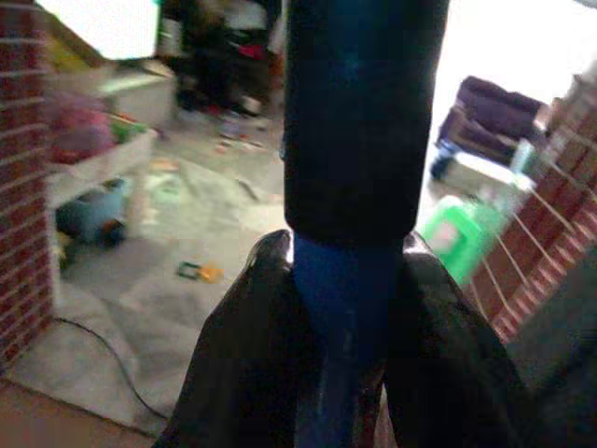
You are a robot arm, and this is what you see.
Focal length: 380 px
farther from lens, the point at <340, 404> or the point at <533, 310> ... the point at <533, 310>
closer: the point at <67, 310> or the point at <97, 390> ... the point at <97, 390>
the point at <96, 89> camera depth ... 1038 mm
depth of the point at <412, 311> ... 66 mm
the point at <319, 319> distance to camera ... 68 mm
distance between the point at <412, 311> and the point at <533, 310> ... 587 mm
point-to-point distance the point at <67, 310>–the point at <319, 319> ... 1122 mm
